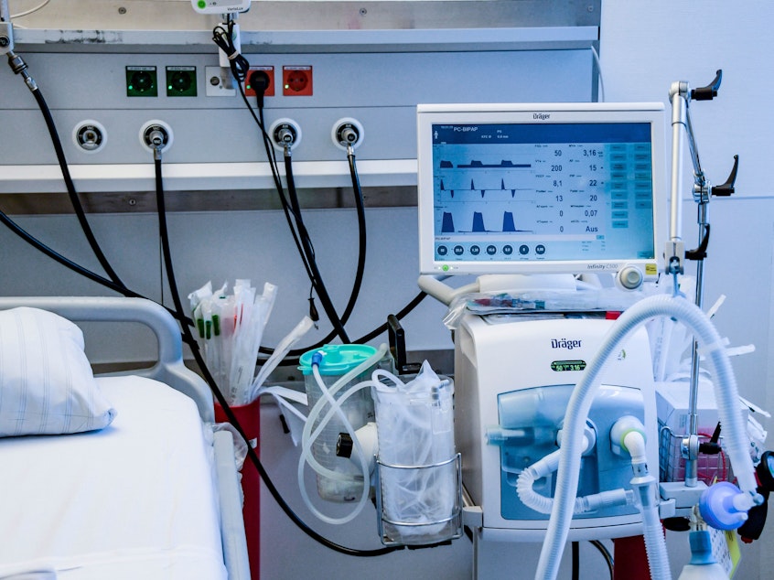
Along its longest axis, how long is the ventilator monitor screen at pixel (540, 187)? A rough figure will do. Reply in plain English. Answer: It comes to about 0.4 metres.
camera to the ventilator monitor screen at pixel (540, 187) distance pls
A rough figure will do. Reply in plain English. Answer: It's about 2.0 metres away.
